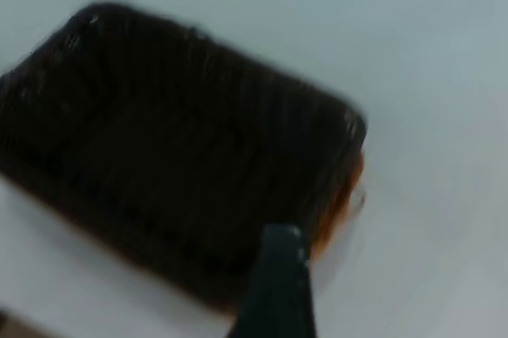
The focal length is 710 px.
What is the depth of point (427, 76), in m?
0.69
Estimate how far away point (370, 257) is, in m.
0.59
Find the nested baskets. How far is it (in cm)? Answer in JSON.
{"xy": [162, 156], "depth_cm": 64.2}
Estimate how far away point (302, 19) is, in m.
0.74
